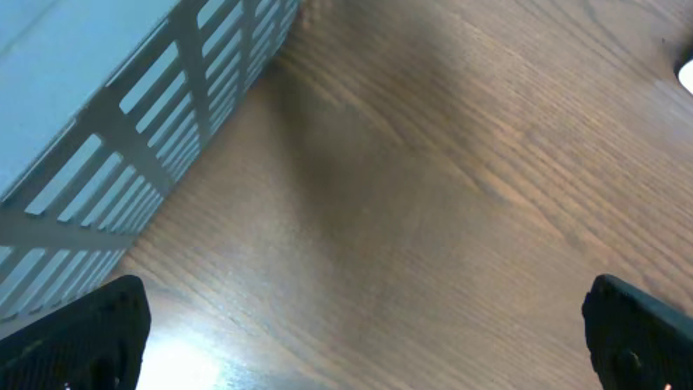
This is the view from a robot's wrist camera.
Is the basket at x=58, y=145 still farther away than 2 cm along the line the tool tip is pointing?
yes
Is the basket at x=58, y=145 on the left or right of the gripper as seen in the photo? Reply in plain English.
Relative to my fingers, the basket at x=58, y=145 is on my left.
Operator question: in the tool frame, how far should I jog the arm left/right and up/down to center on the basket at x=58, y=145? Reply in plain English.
To line the gripper up with the basket at x=58, y=145 in its own frame, it should move 7.6 cm left and 2.1 cm up.
